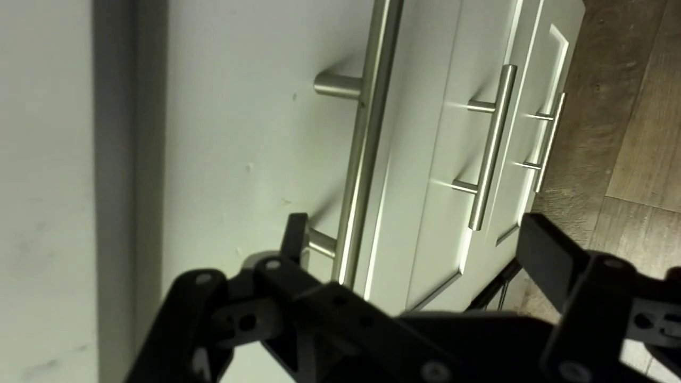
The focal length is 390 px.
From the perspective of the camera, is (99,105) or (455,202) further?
(455,202)

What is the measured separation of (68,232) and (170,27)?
7.0cm

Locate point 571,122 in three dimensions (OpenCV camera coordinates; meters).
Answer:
(0.468, -0.142, 0.801)

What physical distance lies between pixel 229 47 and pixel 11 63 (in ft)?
0.217

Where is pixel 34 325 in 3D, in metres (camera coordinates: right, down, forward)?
(-0.089, 0.039, 0.113)

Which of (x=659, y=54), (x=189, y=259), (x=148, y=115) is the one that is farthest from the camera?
(x=659, y=54)

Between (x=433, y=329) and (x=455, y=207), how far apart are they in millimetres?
317

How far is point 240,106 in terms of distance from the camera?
0.508ft

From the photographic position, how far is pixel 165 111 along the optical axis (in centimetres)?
13.1

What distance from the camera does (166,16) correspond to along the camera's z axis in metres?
0.124

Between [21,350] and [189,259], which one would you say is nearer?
[21,350]

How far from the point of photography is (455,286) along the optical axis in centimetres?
44.0

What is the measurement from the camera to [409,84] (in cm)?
26.1

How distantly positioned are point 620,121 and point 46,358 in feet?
2.994

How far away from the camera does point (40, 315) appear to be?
0.372ft

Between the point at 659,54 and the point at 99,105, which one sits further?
the point at 659,54

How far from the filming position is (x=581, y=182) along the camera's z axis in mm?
799

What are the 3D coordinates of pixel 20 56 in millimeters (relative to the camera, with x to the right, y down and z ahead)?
(-80, -34, 97)

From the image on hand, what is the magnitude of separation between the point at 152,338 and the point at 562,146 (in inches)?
35.09

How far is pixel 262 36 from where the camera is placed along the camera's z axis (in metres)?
0.155

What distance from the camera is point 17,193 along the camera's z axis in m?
0.102

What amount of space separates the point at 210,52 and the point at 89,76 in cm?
4.2

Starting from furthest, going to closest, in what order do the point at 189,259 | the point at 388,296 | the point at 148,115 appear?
the point at 388,296, the point at 189,259, the point at 148,115
